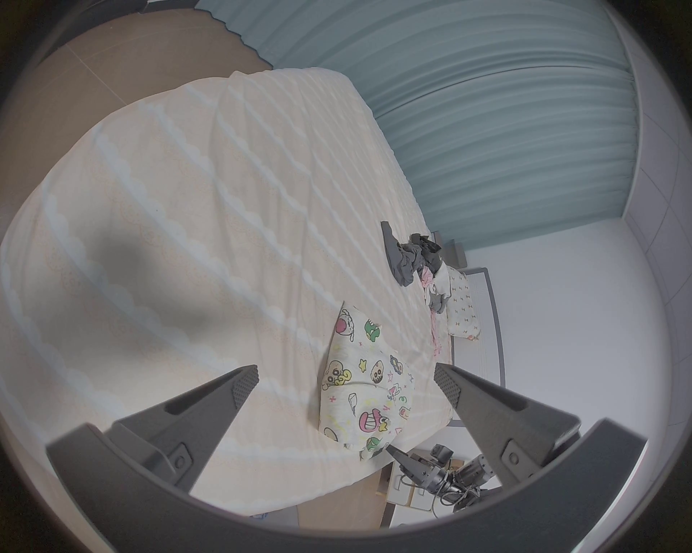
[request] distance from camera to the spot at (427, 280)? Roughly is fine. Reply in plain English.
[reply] Estimated at 838 millimeters.
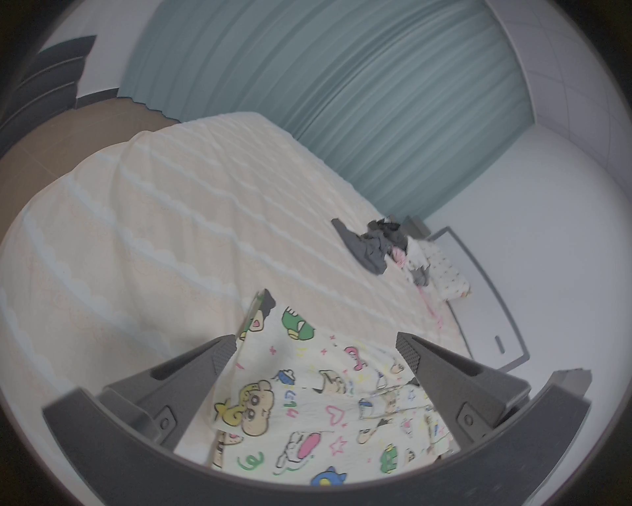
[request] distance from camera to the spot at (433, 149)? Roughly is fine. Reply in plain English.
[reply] Estimated at 1237 millimeters.
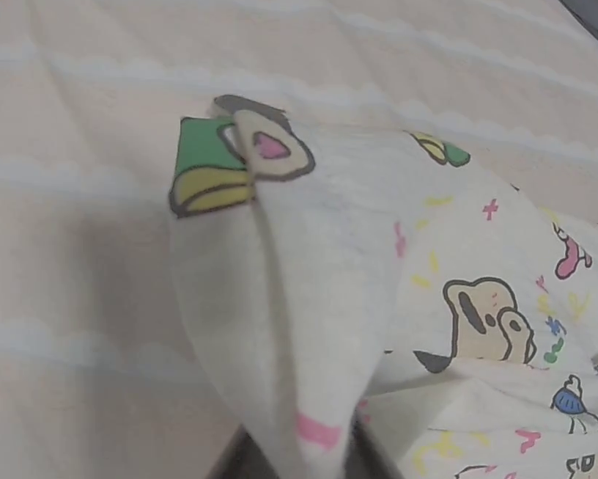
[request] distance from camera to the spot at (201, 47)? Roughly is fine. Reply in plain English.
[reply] Estimated at 206 millimeters.
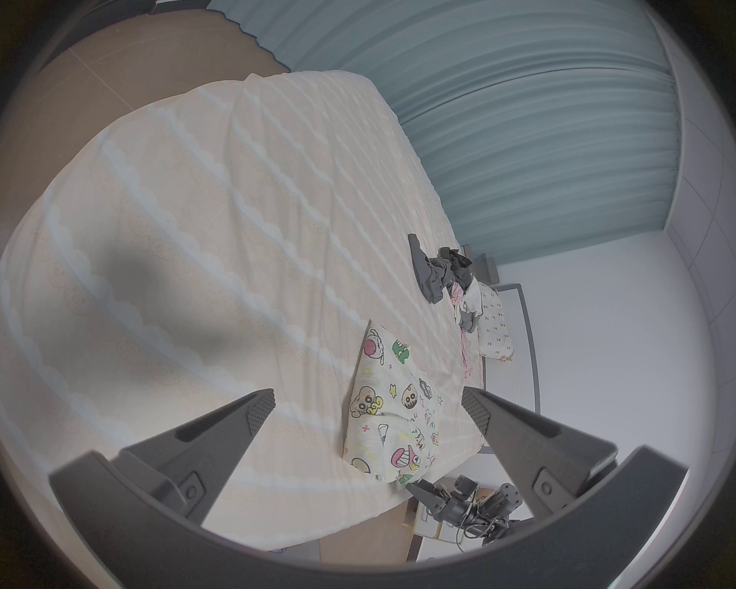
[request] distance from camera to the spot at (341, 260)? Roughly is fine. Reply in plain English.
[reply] Estimated at 298 millimeters.
